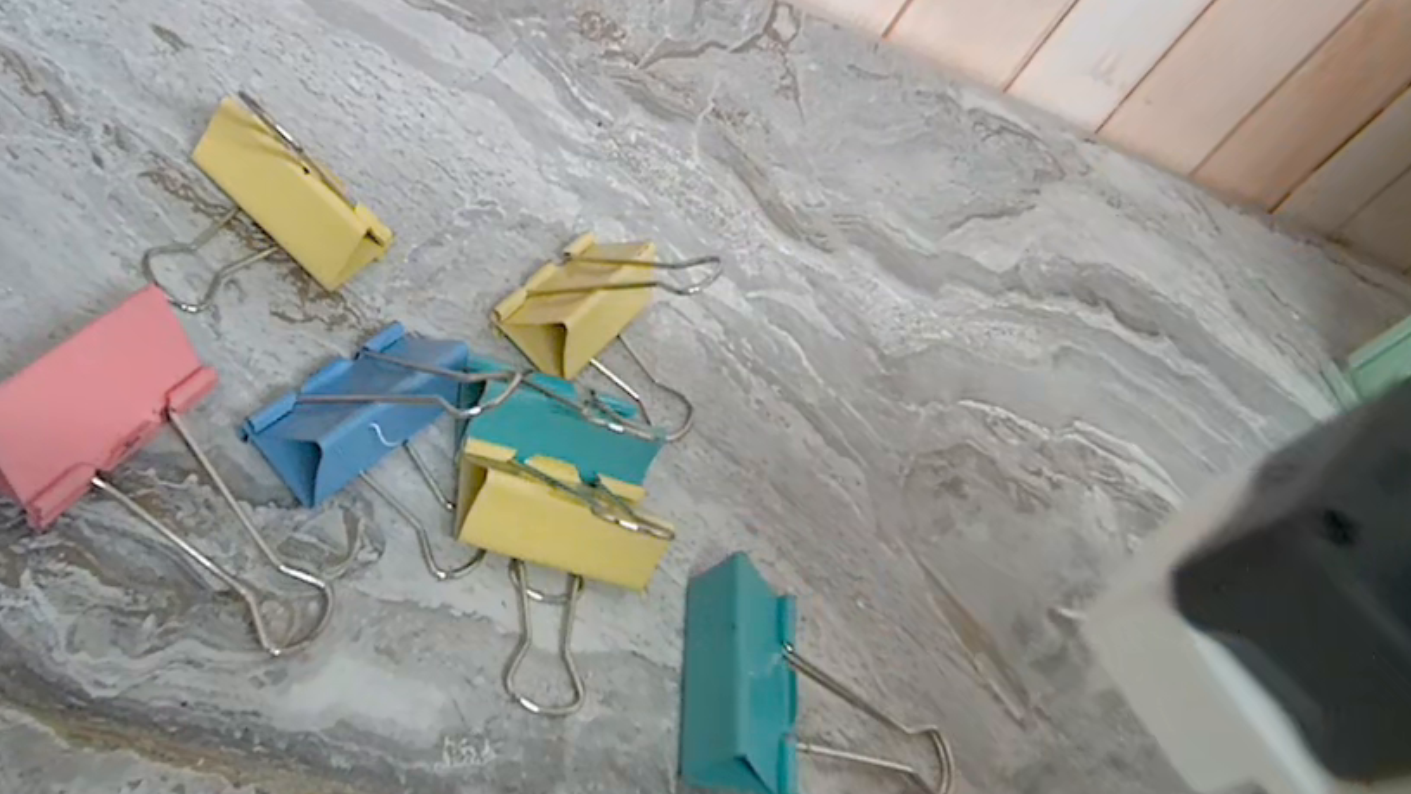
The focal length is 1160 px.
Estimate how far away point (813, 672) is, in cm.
29.9
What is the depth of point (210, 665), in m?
0.233
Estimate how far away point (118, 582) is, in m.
0.234
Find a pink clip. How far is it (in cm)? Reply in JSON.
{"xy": [76, 409], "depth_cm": 23.6}
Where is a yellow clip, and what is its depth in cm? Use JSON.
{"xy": [249, 156], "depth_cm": 29.8}
